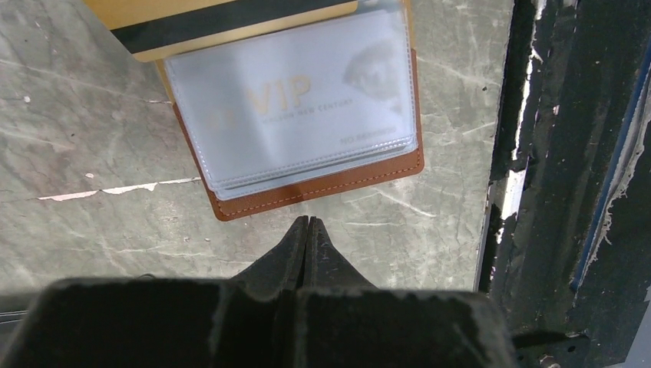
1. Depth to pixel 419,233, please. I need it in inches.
Around 7 inches.
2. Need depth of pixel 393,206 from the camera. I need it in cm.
The depth is 18 centimetres.
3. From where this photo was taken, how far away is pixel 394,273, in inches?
Its depth is about 8 inches.
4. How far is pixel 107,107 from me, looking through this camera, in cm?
I'd estimate 14 centimetres.
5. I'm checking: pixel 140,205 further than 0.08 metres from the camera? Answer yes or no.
Yes.
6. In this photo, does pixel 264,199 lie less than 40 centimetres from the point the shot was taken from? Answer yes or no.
Yes.
